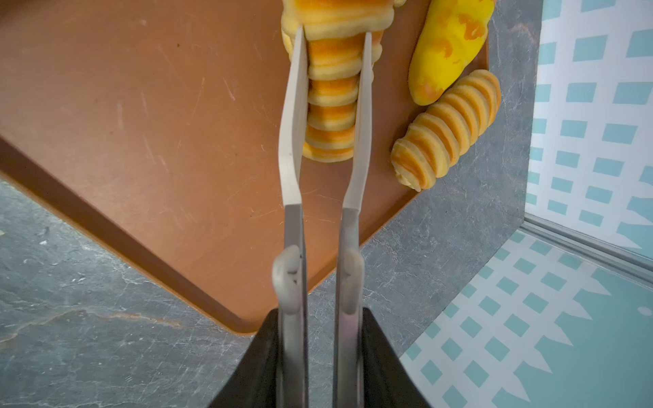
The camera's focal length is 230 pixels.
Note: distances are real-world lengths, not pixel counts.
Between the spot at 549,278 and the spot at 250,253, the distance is 61.4 centimetres.
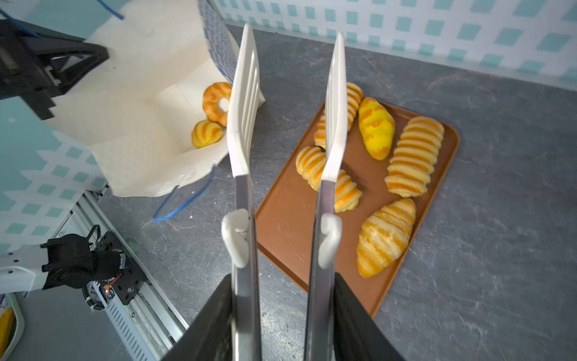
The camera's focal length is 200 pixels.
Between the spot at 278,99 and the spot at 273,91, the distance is 3.0 centimetres.
